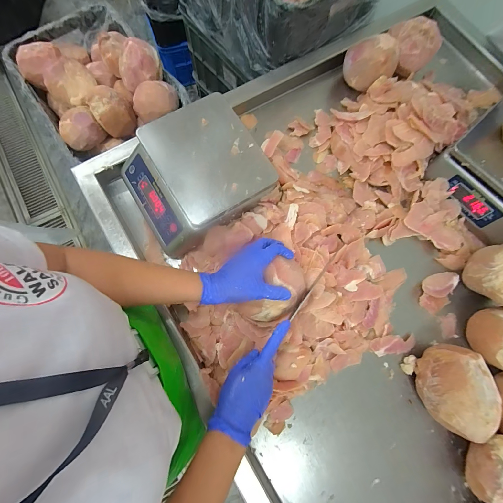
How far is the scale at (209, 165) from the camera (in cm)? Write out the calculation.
Endpoints: (139, 209), (251, 133)
True span ~ 26.4 cm
Apparent span = sqrt((251 - 139)**2 + (209 - 133)**2) = 135 px
Focal length ~ 260 px
Distance from the camera = focal length * true span / apparent span = 260 * 26.4 / 135 = 50.8 cm
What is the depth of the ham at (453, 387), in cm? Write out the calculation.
Endpoints: (462, 347), (462, 438)
True span ~ 16.7 cm
Apparent span = 438 - 347 = 91 px
Distance from the camera = focal length * true span / apparent span = 260 * 16.7 / 91 = 47.7 cm
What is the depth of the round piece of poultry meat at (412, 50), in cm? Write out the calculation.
Endpoints: (435, 21), (398, 74)
True span ~ 16.3 cm
Apparent span = sqrt((435 - 398)**2 + (74 - 21)**2) = 65 px
Distance from the camera = focal length * true span / apparent span = 260 * 16.3 / 65 = 65.2 cm
